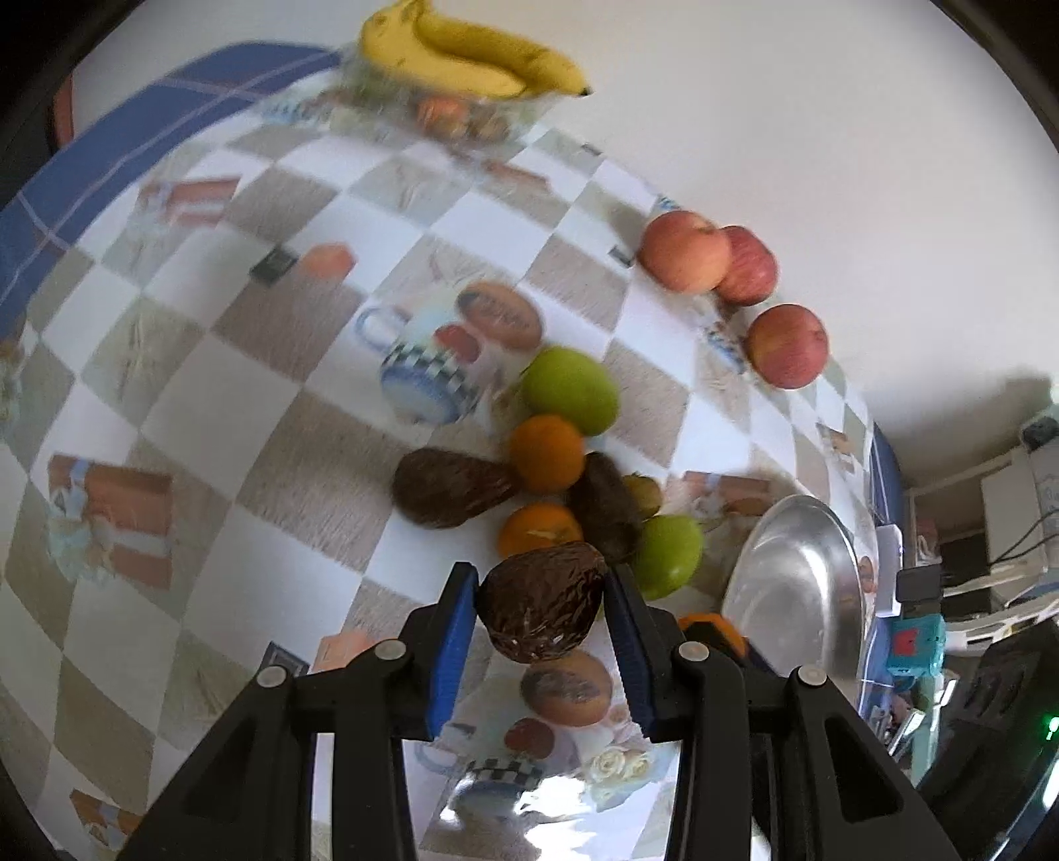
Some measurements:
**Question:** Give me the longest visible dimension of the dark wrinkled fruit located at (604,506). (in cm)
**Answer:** Looks like 4.3 cm.

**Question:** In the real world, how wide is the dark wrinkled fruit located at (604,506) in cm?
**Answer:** 2.7 cm

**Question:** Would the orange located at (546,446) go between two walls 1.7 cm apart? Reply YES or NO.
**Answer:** NO.

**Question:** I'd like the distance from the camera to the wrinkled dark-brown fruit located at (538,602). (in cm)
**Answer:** I'd say 10.7 cm.

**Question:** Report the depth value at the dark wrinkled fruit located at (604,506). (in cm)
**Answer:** That's 17.3 cm.

